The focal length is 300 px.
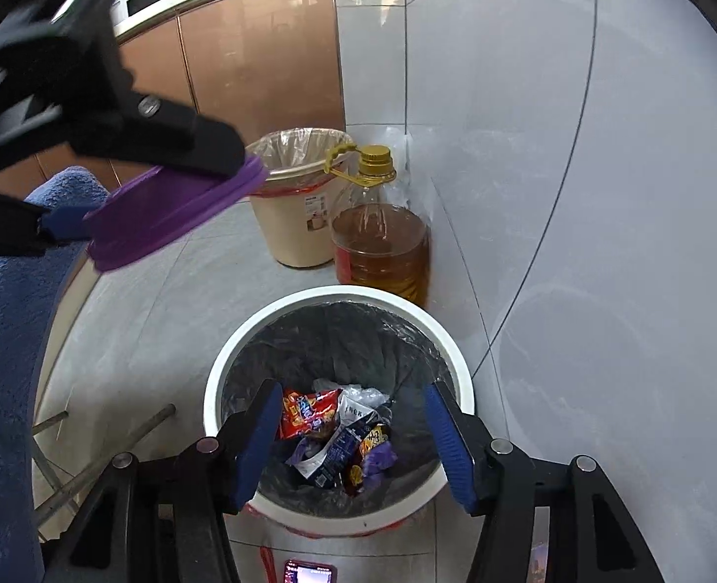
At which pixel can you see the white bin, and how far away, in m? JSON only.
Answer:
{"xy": [338, 297], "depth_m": 0.334}

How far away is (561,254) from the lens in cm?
13.1

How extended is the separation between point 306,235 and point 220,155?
23.52 inches

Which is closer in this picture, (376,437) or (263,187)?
(376,437)

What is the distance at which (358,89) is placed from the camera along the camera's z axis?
1.897ft

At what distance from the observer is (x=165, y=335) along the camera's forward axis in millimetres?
633

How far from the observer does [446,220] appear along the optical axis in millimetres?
368

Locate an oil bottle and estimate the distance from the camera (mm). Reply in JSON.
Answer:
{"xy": [378, 238], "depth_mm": 451}

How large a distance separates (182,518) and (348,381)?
0.396m

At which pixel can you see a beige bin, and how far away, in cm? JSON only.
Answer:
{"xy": [297, 208], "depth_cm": 59.9}

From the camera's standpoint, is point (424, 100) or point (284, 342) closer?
point (284, 342)

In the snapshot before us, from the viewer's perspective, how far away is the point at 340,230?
472 mm

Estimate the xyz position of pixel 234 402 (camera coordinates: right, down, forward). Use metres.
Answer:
(-0.124, 0.110, 0.273)

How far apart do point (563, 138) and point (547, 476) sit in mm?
148

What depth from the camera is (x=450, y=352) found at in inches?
10.85

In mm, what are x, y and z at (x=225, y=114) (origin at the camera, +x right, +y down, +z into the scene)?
(-403, -548, 754)

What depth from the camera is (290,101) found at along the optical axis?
749 mm

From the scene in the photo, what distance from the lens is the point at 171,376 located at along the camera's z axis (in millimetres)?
558

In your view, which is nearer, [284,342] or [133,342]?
[284,342]

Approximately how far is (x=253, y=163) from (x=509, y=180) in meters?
0.172
